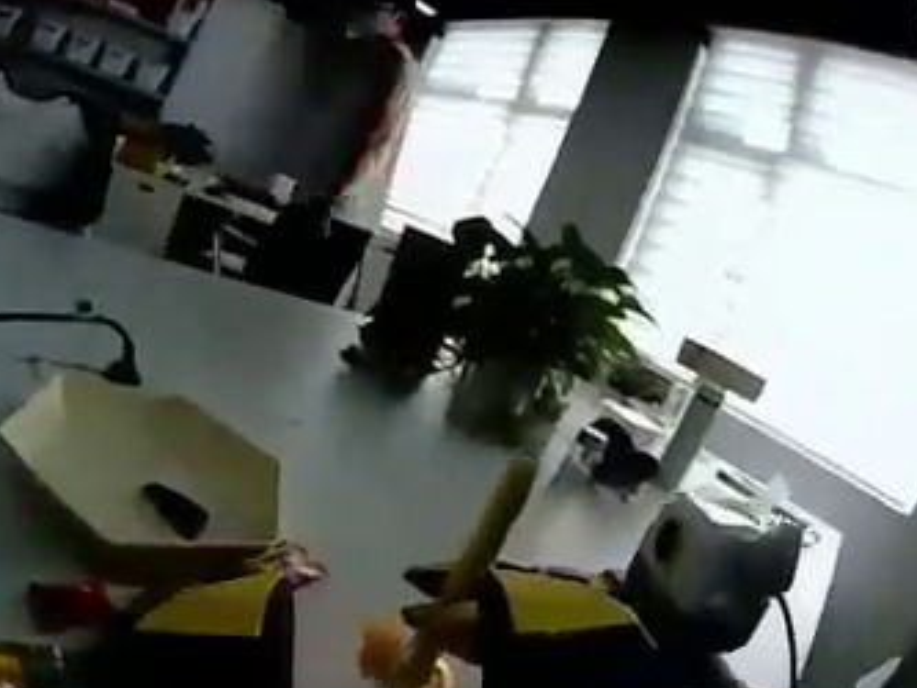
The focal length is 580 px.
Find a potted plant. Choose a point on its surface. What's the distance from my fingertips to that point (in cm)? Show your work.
Where the fingertips would meet: at (380, 542), depth ≈ 12.4 cm
Potted plant: at (535, 326), depth ≈ 90.3 cm
Forward = object depth - fingertip depth = 90.3 - 12.4 = 77.9 cm
Right of the fingertips ≈ 23.1 cm
Down from the fingertips ≈ -4.0 cm
Straight-line distance = √(forward² + right² + down²) = √(77.9² + 23.1² + (-4.0)²) = 81.4 cm
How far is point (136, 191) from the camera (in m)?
2.543
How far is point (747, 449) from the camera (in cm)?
198.1
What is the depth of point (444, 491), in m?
0.611
